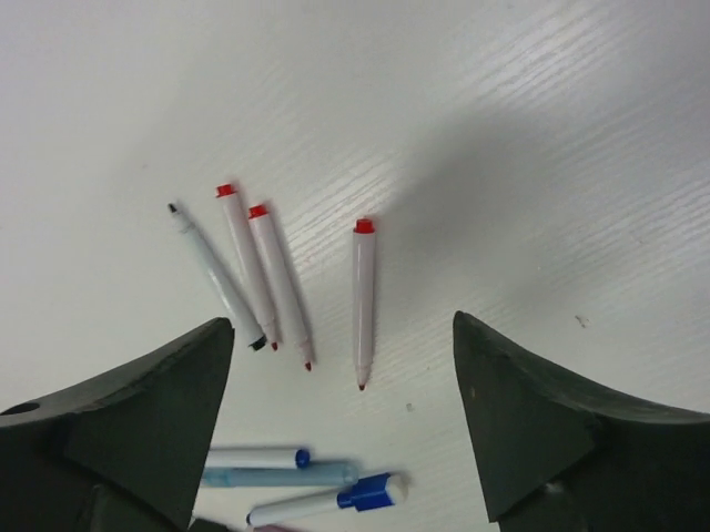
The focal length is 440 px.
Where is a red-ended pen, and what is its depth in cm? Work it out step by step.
Location: (292, 320)
Edges: (256, 205), (307, 369)
Apparent size = √((307 − 256)² + (369 − 205)²) = 172 px
Physical size ≈ 8.9 cm
Distance from the camera = focal length × physical size ÷ apparent size = 440 × 8.9 ÷ 172 = 22.8 cm
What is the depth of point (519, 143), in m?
0.175
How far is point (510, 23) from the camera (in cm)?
16.4
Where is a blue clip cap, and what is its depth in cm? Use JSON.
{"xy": [383, 490], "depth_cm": 23.0}
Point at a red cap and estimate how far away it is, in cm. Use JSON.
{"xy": [363, 226], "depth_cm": 19.9}
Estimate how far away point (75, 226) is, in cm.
25.1
